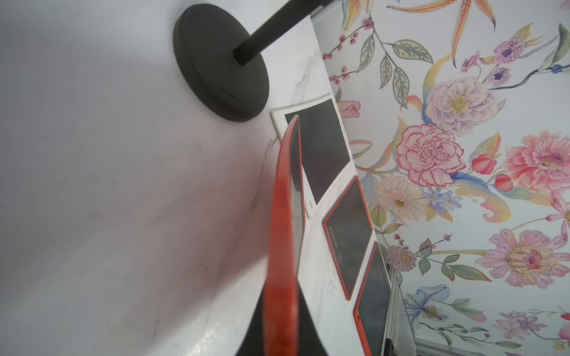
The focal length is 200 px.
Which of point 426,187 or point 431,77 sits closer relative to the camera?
point 431,77

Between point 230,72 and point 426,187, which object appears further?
point 426,187

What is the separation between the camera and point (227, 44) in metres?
0.206

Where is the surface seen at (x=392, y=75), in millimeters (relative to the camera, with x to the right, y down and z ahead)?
(260, -219, 473)

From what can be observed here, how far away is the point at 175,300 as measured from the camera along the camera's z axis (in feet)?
0.459

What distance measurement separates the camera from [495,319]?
53.6 cm

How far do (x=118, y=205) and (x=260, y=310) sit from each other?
11.2 cm

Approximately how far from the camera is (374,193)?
591 mm

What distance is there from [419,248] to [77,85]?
0.737 meters

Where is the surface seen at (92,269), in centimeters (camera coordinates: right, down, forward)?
(-10.6, 5.0, 11.1)

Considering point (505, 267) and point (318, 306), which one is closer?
point (318, 306)

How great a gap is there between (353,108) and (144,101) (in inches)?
19.92

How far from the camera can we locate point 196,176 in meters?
0.168

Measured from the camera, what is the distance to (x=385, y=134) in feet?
1.716

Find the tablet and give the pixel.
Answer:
(283, 216)

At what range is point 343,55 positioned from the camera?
0.511 m

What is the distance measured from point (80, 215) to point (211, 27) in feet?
0.591

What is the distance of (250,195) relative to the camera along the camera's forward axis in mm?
211
